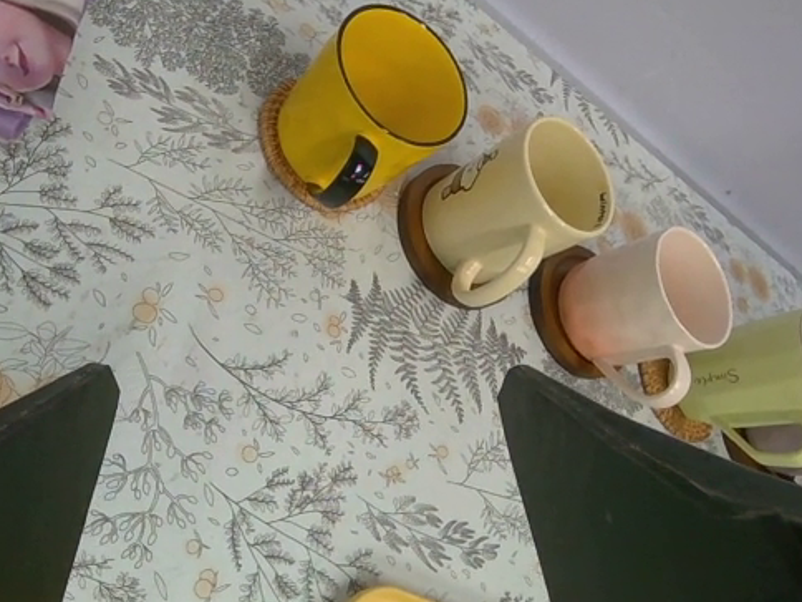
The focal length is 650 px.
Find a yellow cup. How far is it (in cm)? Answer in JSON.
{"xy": [381, 98], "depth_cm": 42.4}
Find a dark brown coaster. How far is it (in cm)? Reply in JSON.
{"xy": [544, 286], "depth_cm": 49.2}
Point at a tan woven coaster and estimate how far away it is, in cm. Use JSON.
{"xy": [279, 166], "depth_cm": 40.3}
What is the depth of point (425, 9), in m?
0.535
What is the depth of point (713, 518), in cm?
7.1
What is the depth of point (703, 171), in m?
0.696
